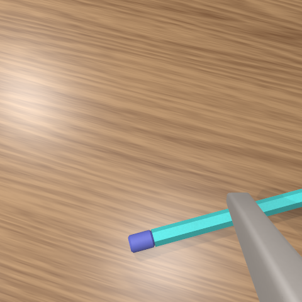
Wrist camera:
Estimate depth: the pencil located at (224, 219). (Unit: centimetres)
17.2 centimeters from the camera.

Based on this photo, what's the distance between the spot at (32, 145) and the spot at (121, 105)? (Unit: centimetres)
I'd say 5.7 centimeters.

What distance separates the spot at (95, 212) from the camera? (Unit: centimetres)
Roughly 18.1 centimeters.

